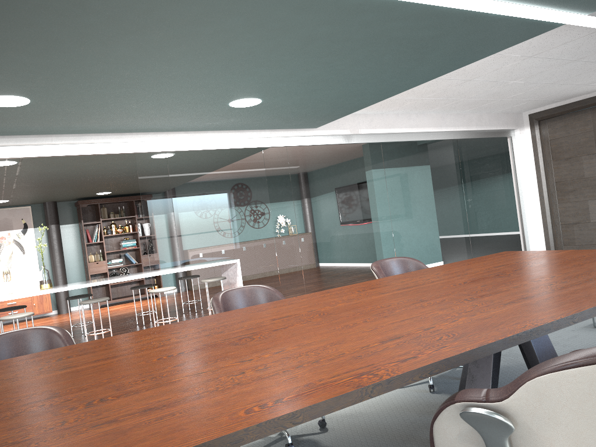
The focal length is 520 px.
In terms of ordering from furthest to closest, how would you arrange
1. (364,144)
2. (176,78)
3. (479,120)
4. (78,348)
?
(479,120), (364,144), (176,78), (78,348)

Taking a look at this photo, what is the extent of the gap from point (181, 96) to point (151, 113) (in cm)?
47

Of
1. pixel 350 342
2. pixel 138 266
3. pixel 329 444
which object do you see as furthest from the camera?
pixel 138 266

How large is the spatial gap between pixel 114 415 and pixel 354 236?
4.70 m

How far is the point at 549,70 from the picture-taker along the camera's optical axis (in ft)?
16.0

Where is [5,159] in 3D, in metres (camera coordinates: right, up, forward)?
(-2.78, 0.61, 4.91)

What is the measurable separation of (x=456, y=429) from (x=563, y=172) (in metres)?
6.55

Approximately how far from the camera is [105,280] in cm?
609

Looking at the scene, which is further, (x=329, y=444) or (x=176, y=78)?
(x=176, y=78)

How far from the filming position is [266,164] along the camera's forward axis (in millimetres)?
5222

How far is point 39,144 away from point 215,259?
5.86ft

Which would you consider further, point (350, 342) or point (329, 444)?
point (329, 444)

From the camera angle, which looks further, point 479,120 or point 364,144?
point 479,120

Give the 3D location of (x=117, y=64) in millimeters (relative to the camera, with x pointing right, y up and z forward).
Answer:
(-953, 842, 2730)

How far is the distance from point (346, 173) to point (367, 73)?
87.4 inches

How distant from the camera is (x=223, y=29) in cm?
245

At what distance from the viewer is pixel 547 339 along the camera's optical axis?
2.26 m

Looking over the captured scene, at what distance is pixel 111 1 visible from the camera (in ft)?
6.64

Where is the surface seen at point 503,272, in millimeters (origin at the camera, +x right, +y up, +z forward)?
(999, -239, 2507)

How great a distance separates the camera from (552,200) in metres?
7.03

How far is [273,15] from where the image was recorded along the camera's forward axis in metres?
2.36

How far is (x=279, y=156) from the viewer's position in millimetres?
5300

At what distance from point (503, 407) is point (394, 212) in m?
5.01
